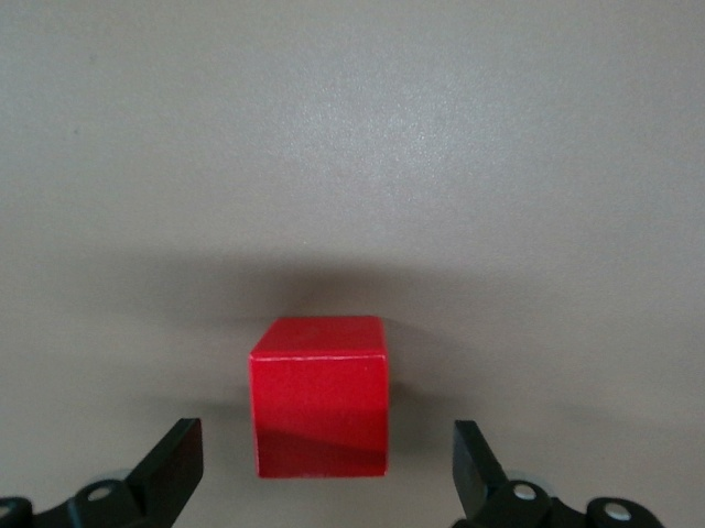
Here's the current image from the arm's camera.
Prompt: What distance lies between the red block and the tips of the gripper? No need to be exact.
Response: The red block is located 3 centimetres from the end effector's fingertips.

